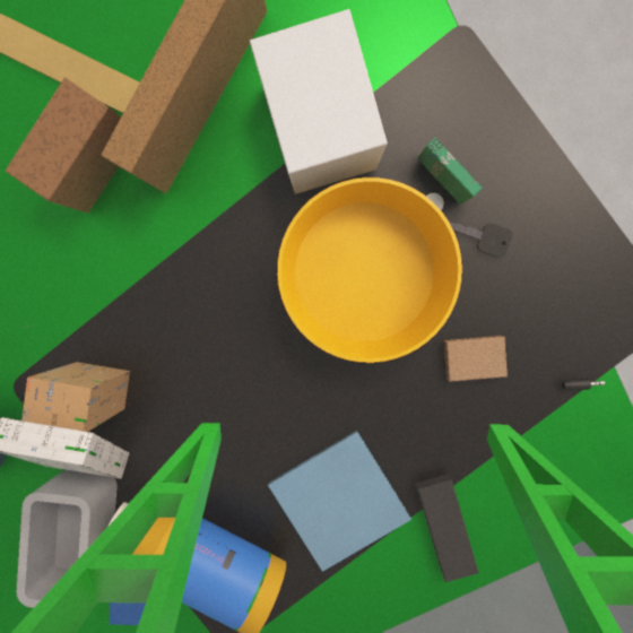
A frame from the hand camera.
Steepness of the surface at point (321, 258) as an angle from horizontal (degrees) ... 0
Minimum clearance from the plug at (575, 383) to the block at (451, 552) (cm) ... 12.9
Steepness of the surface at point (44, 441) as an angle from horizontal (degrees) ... 28
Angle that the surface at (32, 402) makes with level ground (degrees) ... 0
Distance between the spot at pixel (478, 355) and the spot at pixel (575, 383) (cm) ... 9.1
